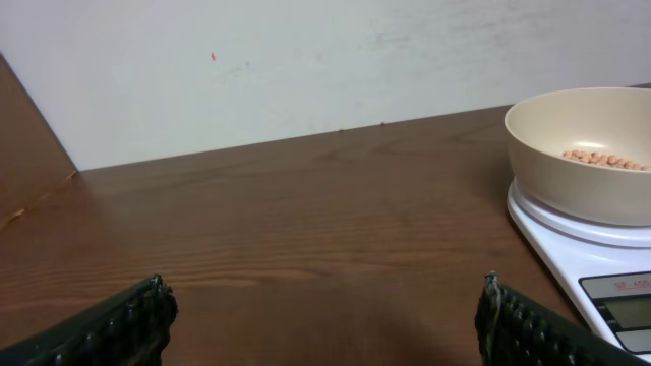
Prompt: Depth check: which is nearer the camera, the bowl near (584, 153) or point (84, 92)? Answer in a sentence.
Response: From the camera's viewpoint, the closer of the bowl near (584, 153) and point (84, 92) is the bowl near (584, 153).

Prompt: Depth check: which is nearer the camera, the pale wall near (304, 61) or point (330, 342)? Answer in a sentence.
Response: From the camera's viewpoint, the closer of the pale wall near (304, 61) and point (330, 342) is point (330, 342).

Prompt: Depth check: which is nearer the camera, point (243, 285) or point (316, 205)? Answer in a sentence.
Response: From the camera's viewpoint, the closer of point (243, 285) and point (316, 205) is point (243, 285).

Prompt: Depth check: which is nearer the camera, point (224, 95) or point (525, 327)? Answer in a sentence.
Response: From the camera's viewpoint, the closer of point (224, 95) and point (525, 327) is point (525, 327).

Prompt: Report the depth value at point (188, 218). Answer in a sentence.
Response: Point (188, 218) sits 0.449 m from the camera.

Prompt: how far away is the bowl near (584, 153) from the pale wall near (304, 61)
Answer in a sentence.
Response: Going straight from the pale wall near (304, 61) to the bowl near (584, 153) covers 0.413 m.

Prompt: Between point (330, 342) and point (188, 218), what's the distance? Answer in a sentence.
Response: The Euclidean distance from point (330, 342) to point (188, 218) measures 0.281 m.

